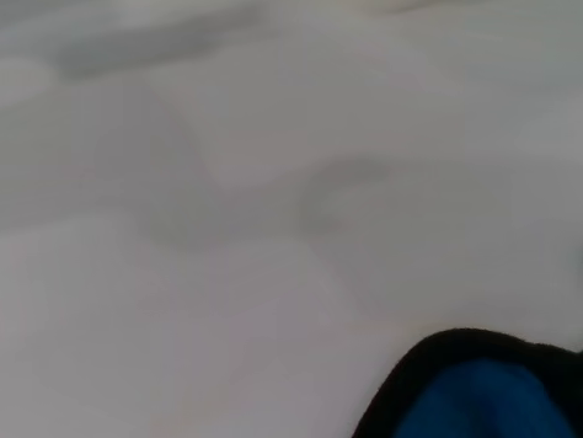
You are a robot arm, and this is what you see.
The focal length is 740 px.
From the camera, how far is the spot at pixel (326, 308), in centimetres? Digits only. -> 21.6
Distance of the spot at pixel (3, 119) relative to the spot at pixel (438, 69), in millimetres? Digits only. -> 144
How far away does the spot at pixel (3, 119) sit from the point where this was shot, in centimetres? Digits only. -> 24.6
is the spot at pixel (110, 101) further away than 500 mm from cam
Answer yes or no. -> No
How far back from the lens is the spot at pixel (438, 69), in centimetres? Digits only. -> 25.0
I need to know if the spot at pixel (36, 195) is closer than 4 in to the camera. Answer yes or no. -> No
